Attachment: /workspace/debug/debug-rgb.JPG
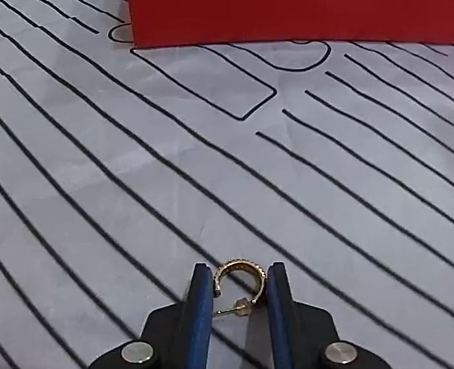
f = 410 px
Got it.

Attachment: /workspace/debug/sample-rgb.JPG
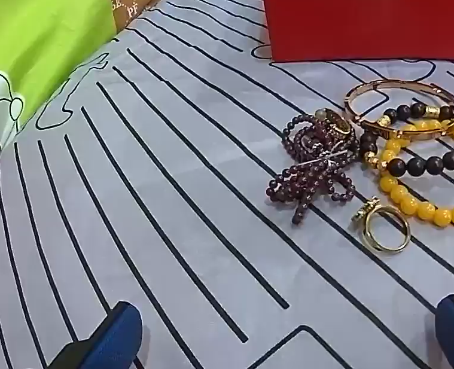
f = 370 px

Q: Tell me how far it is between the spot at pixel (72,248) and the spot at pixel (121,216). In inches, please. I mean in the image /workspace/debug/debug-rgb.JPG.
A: ~0.9 inches
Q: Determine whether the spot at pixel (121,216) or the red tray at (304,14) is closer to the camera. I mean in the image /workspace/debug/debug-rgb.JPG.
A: the spot at pixel (121,216)
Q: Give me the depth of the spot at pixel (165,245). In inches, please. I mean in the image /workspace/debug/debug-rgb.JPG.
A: ~5.4 inches
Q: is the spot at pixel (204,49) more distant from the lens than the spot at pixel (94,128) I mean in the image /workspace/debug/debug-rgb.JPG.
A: yes
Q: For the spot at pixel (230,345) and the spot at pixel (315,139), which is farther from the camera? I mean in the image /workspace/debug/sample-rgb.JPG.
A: the spot at pixel (315,139)
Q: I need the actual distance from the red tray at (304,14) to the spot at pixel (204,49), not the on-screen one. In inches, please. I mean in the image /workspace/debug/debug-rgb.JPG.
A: ~2.1 inches
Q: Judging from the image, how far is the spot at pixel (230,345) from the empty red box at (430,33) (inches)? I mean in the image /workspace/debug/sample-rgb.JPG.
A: ~7.9 inches
